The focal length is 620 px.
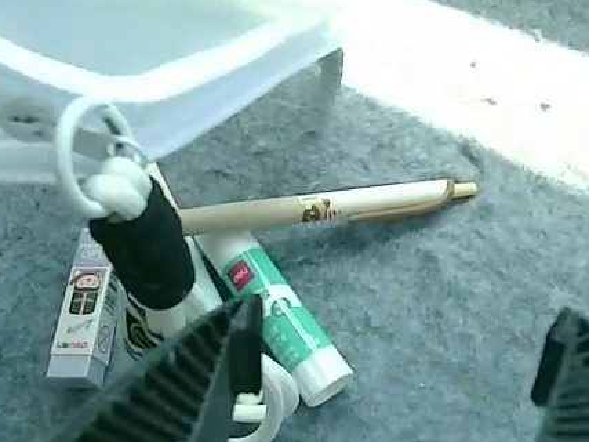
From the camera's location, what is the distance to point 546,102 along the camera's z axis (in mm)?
283

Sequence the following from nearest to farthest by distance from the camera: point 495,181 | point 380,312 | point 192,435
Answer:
point 192,435
point 380,312
point 495,181

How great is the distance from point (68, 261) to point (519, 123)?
8.09 inches

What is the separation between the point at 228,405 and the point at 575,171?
0.21 m

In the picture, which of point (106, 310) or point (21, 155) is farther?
point (106, 310)

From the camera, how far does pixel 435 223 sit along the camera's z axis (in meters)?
0.26

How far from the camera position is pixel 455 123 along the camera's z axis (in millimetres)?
281

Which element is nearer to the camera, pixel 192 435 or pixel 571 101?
pixel 192 435

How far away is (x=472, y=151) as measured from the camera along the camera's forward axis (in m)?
0.27

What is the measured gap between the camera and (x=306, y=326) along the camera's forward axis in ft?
0.73

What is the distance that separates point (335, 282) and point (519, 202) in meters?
0.09

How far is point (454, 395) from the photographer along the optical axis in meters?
0.22

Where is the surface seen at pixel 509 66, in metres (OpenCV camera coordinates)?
(0.103, -0.074, 0.295)

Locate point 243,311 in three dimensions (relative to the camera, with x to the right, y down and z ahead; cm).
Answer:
(-1.0, 1.8, 12.3)

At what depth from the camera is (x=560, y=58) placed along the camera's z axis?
0.968ft

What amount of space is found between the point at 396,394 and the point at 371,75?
151 mm

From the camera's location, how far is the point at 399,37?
30.8 cm

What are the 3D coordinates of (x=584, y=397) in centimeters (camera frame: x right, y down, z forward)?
(4.5, 2.7, 9.6)

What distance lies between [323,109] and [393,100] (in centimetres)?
3.3

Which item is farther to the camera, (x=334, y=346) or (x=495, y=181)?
(x=495, y=181)

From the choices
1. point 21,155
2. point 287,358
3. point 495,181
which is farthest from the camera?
point 495,181

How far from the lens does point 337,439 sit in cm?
22.0

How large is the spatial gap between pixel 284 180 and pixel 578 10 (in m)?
0.18
